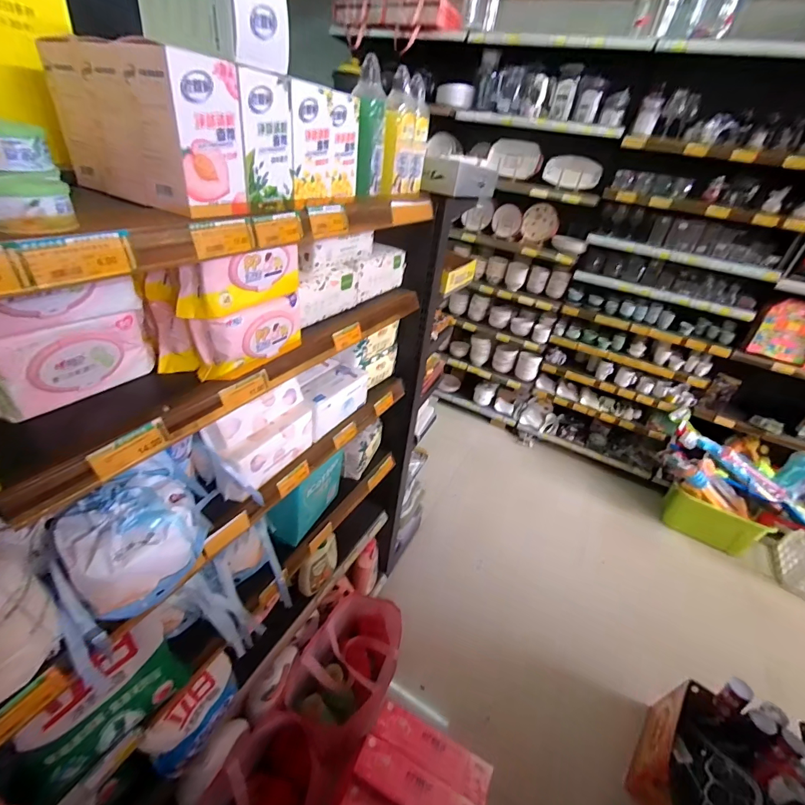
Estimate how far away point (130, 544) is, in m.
0.507
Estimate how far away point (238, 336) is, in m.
0.585
